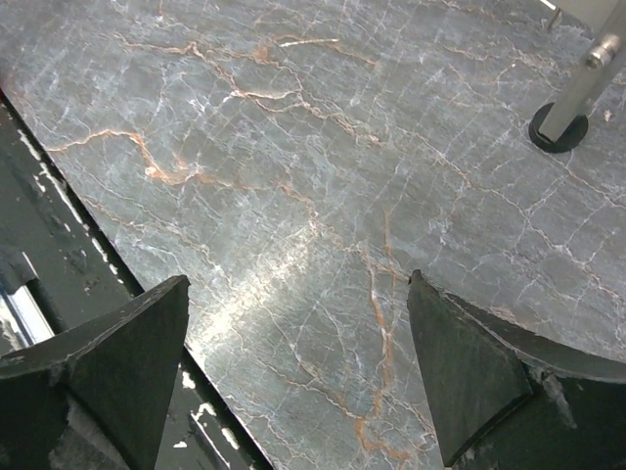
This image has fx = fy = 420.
distance point (203, 121) and point (378, 80)
Give it in mm. Tell me briefly. Point (203, 121) and point (378, 80) are 100 mm apart.
distance from camera to point (378, 80), in mm? Tell me briefly. The distance between the lens and point (378, 80) is 226 mm.
Order point (386, 218) and point (440, 369) by distance to the camera: which is closest? Tell me briefly. From the camera's viewpoint, the closer of point (386, 218) and point (440, 369) is point (440, 369).
is point (346, 366) behind point (203, 121) depth-wise
Yes or no? no
camera to point (601, 199) distance pls
Give it in mm. Tell me briefly. Point (601, 199) sits 191 mm from the camera.
